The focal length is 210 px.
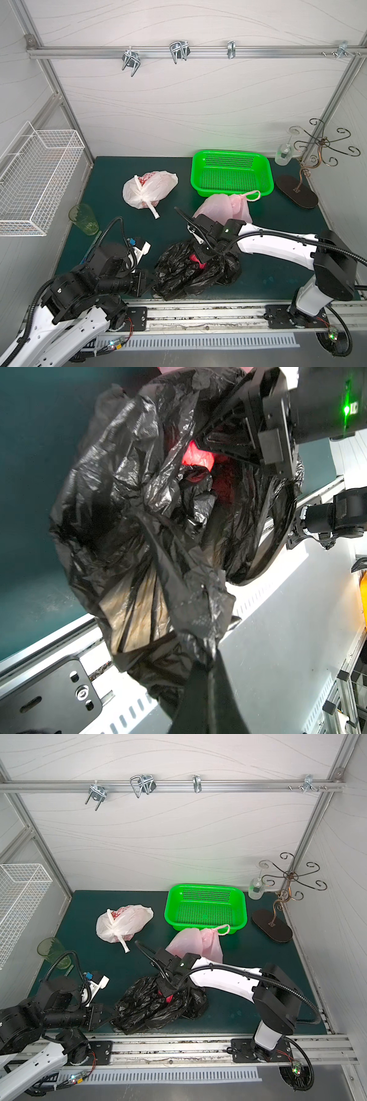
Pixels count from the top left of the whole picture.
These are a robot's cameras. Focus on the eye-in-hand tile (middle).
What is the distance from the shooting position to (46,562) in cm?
21.5

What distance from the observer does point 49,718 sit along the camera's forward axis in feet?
0.695

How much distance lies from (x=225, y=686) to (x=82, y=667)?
0.679 feet

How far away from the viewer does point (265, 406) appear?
12.5 cm

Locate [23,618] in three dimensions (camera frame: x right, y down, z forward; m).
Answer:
(-0.143, 0.057, 0.208)

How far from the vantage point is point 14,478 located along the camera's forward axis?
20.2cm

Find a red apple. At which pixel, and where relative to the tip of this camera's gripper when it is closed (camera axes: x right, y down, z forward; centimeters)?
[198, 457], offset (0.3, -13.5, 10.6)

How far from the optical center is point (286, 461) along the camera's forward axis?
0.466ft

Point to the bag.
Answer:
(123,510)

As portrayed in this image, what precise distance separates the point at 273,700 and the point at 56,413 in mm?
545

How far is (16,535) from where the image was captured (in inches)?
8.02

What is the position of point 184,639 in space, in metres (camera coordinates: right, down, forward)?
(0.001, 0.034, 0.085)

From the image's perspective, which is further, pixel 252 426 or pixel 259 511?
pixel 259 511

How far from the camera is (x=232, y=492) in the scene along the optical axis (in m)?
0.220

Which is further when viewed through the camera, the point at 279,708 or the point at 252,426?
the point at 279,708

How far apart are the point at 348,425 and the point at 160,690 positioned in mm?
199

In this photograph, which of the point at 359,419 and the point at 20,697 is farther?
the point at 20,697

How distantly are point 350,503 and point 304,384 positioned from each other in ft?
1.106

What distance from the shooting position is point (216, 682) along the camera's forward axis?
0.238 feet
